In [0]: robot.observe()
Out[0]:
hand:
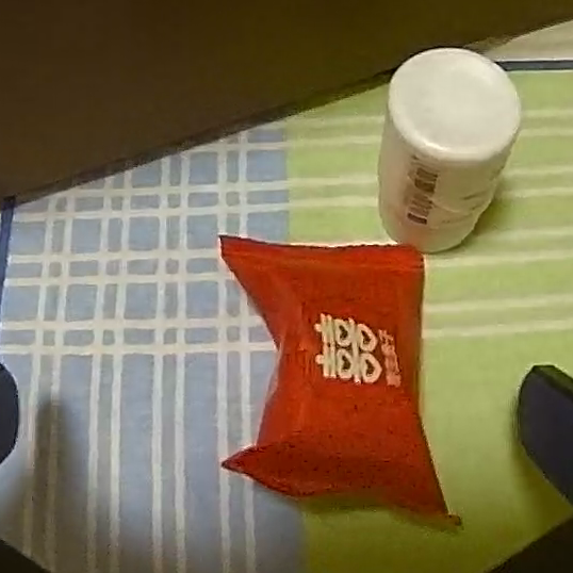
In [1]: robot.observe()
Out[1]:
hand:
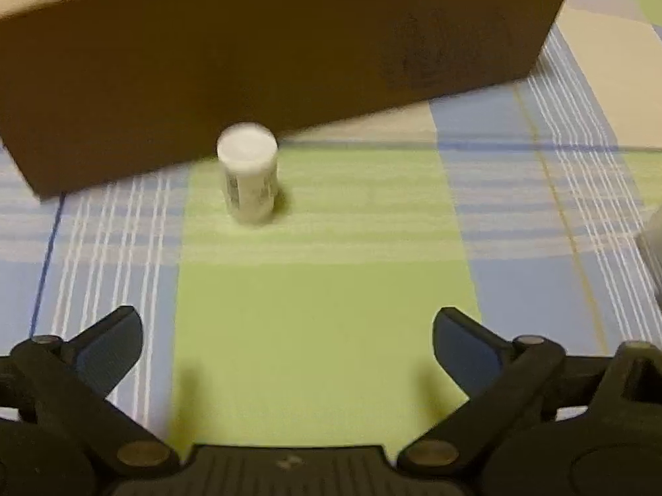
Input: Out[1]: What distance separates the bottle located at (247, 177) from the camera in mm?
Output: That's 222 mm.
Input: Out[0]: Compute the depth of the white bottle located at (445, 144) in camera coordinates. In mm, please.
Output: About 150 mm from the camera.
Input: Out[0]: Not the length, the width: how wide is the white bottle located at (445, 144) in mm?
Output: Around 26 mm, I'd say.
